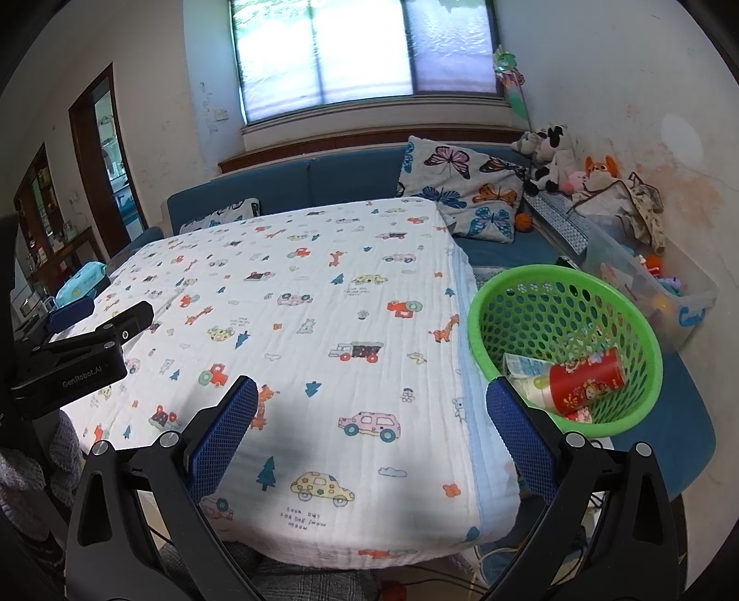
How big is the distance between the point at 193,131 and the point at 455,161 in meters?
1.592

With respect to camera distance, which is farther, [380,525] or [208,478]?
[380,525]

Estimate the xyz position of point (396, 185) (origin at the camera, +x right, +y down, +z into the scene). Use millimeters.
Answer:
(120, -555, 1320)

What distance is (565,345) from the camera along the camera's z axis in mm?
399

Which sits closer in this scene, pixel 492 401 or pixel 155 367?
pixel 492 401

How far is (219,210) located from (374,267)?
1419 millimetres

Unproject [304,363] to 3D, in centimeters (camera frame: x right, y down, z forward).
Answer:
(-7.2, 7.0, 29.5)

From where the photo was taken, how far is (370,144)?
150.5 cm

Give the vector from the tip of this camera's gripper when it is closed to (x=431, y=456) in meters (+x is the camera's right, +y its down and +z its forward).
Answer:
(0.046, 0.089, 0.068)

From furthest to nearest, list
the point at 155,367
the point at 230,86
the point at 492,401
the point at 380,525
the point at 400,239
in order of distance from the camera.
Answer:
the point at 230,86, the point at 400,239, the point at 155,367, the point at 380,525, the point at 492,401

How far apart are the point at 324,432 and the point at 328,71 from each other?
2.295 m

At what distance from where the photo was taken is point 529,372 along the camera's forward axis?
0.393 metres

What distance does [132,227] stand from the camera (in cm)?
213.9

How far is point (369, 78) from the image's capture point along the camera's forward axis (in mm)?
1638

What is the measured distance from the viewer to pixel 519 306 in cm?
39.2

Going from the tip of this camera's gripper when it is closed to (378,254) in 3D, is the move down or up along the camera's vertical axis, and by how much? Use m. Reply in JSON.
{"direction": "up", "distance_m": 0.110}

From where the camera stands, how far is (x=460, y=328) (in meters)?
0.305

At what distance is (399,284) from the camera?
39.1cm

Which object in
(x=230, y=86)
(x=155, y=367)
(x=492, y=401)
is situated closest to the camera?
(x=492, y=401)

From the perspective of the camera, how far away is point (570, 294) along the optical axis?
360 millimetres

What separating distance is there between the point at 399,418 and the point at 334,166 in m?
1.359

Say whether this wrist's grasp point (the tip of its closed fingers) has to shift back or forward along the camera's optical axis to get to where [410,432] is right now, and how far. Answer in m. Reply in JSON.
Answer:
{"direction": "forward", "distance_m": 0.089}

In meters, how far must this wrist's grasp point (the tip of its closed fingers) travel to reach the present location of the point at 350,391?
0.143

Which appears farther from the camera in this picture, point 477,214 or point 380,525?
point 477,214

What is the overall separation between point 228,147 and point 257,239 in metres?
1.667

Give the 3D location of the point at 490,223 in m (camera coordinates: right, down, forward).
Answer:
(0.494, -0.311, 1.093)

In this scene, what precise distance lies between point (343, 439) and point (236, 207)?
60.33 inches
